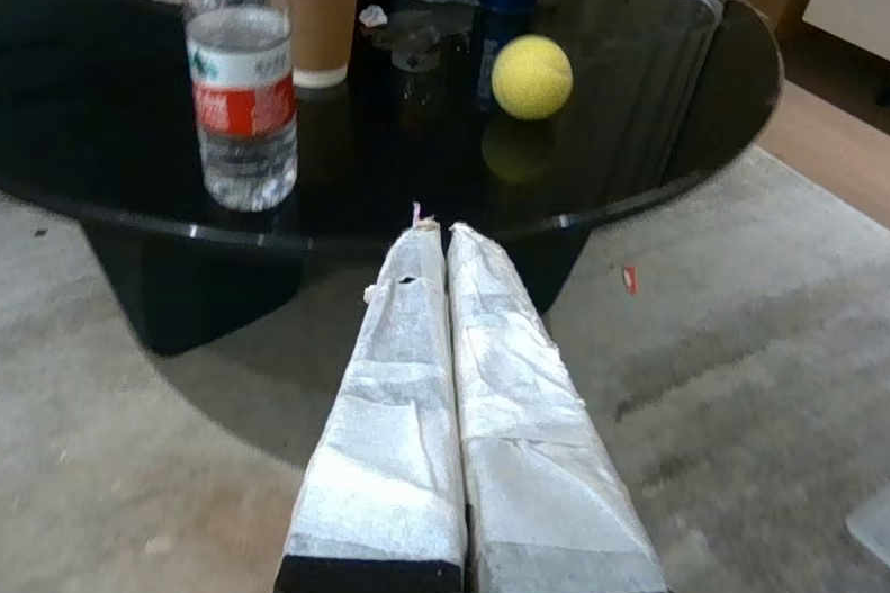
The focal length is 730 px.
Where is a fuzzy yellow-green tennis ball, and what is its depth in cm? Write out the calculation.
Location: (530, 69)
Edges: (532, 35), (532, 119)
Apparent size = 119 - 35 = 84 px
Physical size ≈ 6.8 cm
Depth = focal length * physical size / apparent size = 730 * 6.8 / 84 = 59.1 cm
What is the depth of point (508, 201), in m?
0.532
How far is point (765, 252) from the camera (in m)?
1.191
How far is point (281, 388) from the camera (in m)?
0.942
